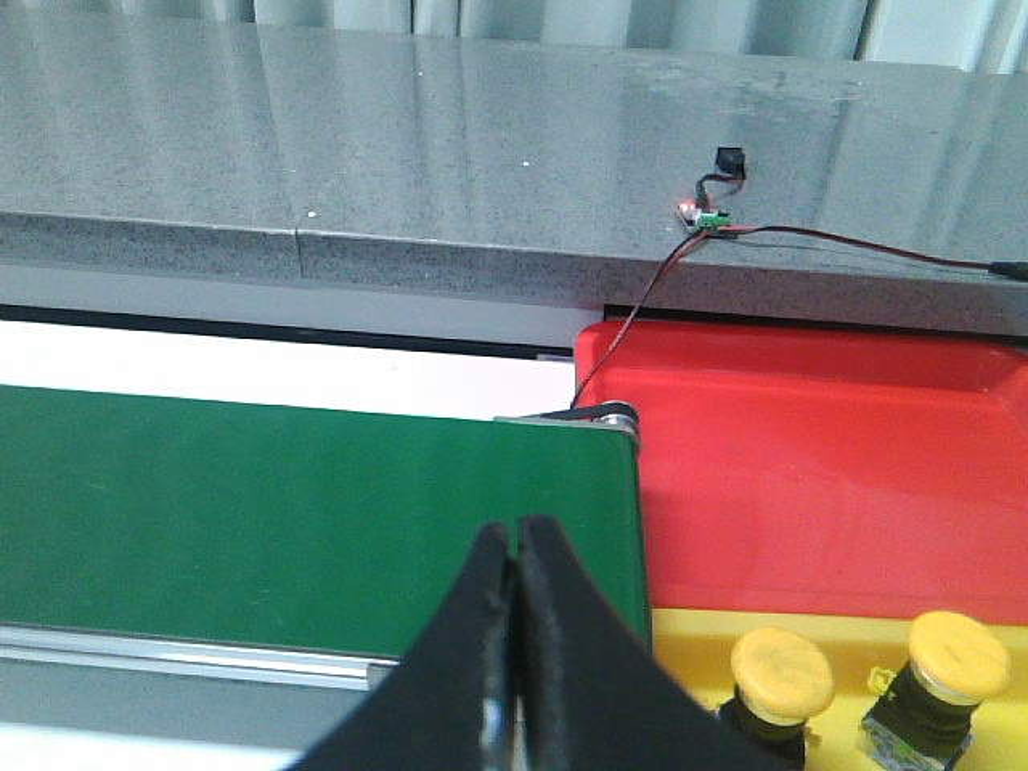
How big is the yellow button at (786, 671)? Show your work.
Physical size ≈ 3.7 cm
Endpoints: (739, 690), (825, 657)
Apparent size = sqrt((825 - 739)^2 + (690 - 657)^2) = 92 px
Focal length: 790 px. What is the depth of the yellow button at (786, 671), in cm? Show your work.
Distance = focal length * physical size / apparent size = 790 * 3.7 / 92 = 31.8 cm
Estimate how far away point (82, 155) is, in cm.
64.7
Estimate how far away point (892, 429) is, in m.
0.55
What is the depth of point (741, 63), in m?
1.00
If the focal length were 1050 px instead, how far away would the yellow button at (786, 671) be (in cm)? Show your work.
Distance = focal length * physical size / apparent size = 1050 * 3.7 / 92 = 42.2 cm
